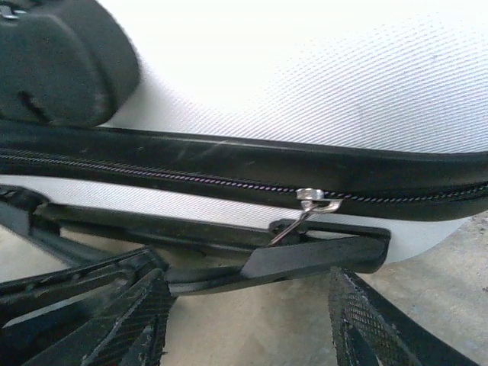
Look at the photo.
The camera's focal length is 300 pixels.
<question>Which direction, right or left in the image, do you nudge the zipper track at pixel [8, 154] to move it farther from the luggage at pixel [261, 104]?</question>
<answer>left</answer>
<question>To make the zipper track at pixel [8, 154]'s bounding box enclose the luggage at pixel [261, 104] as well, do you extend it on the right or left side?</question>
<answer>right</answer>
